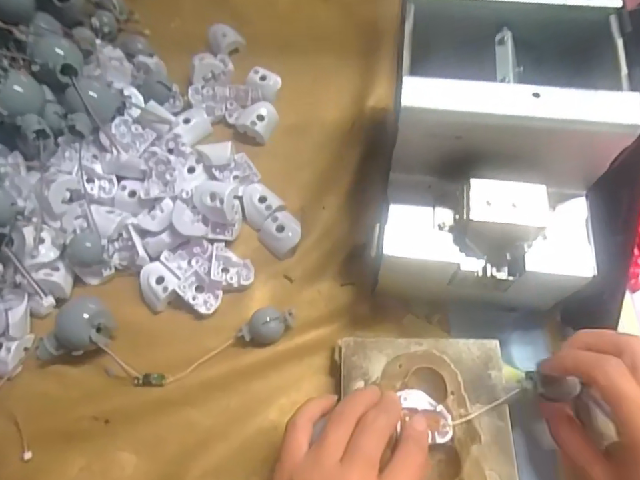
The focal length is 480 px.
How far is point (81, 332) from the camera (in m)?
0.322
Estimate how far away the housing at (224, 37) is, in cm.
46.6
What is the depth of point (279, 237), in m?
0.367
